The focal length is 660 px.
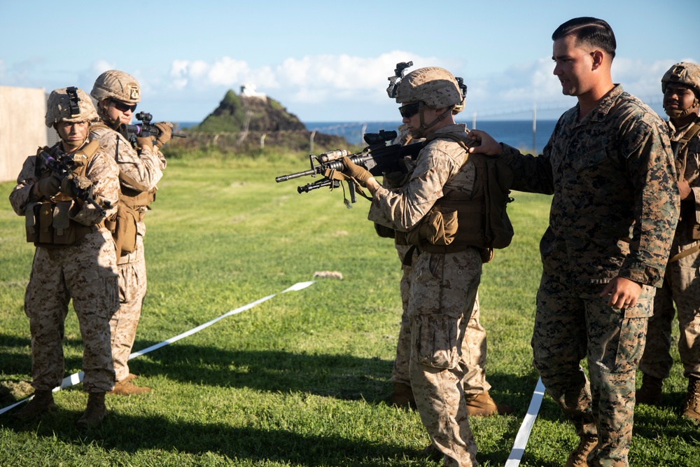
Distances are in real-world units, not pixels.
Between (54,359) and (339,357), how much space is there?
103 inches

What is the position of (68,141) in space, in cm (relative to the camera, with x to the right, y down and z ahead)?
(-210, -68, 489)

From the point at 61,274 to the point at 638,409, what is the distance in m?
4.43

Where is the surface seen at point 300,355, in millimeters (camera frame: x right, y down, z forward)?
(-488, 1205, 6500)

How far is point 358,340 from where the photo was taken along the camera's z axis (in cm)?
697

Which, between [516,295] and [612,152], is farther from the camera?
[516,295]

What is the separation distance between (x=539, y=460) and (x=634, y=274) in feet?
5.27

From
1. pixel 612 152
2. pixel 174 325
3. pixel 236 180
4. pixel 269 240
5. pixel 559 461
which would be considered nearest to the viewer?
pixel 612 152

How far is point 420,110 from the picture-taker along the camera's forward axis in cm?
397

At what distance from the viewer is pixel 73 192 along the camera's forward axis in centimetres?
445

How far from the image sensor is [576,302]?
146 inches

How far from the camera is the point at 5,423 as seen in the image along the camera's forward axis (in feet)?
15.9

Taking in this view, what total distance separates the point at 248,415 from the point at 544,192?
2.76 m

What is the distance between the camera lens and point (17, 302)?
27.1ft

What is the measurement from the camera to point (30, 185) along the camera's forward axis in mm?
4918

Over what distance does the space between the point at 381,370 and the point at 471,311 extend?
2202 mm

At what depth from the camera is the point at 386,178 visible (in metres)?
4.63

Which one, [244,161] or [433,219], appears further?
[244,161]

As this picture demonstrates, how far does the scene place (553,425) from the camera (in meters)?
4.73

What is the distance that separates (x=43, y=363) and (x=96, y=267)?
839mm

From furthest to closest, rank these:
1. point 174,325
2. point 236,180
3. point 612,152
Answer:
point 236,180, point 174,325, point 612,152

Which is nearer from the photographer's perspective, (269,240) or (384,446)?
(384,446)

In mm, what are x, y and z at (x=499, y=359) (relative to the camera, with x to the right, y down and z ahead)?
(1429, 1205, 6281)
